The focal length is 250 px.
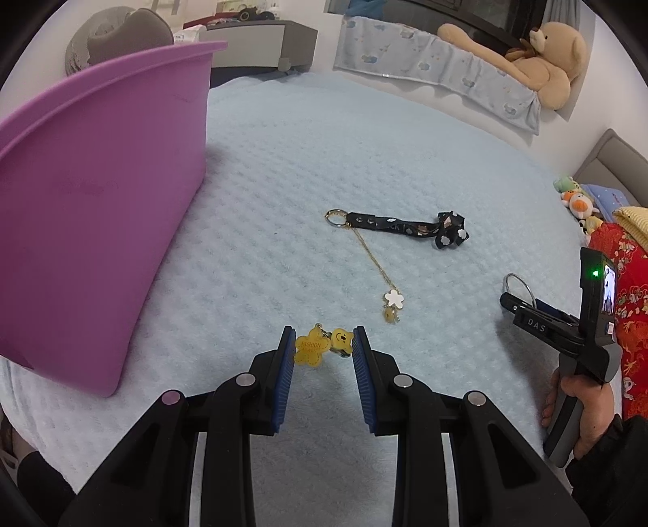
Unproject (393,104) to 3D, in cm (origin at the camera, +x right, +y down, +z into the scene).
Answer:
(25.6, -61.2, 74.4)

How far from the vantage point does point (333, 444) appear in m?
0.139

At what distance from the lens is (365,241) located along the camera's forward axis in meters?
0.263

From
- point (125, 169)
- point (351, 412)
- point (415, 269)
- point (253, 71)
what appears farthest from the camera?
point (253, 71)

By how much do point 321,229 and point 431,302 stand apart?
13.6 centimetres

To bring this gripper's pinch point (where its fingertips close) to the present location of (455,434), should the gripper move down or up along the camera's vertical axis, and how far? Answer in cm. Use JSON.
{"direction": "down", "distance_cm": 1.8}

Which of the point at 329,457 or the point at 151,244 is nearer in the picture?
the point at 329,457

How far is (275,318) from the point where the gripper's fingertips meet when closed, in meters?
0.073

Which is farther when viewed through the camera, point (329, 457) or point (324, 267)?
point (324, 267)

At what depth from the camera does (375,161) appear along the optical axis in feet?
1.275

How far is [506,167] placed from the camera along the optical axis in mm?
626

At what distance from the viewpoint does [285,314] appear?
0.196 metres

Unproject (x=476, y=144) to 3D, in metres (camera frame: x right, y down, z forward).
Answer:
(0.542, -0.453, 0.683)

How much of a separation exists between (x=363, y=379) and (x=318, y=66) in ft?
4.534

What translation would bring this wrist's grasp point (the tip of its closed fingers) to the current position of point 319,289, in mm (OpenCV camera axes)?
(-4, -19, 85)

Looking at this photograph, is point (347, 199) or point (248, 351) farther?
point (347, 199)

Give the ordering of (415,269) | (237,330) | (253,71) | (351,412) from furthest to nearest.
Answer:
(253,71), (415,269), (237,330), (351,412)

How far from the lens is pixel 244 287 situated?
203 millimetres

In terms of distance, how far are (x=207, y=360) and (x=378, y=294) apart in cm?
15.5

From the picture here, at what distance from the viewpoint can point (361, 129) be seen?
48.4cm

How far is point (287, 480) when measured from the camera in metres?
0.118

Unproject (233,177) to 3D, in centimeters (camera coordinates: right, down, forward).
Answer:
(-12.0, -12.4, 29.8)

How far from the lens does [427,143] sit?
0.518 m

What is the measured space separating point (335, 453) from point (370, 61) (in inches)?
54.27

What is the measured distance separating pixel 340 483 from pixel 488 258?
1.046ft

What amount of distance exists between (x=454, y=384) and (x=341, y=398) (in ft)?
0.336

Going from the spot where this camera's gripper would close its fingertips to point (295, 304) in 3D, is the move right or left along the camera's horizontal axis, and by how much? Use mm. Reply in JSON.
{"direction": "left", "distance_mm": 24}
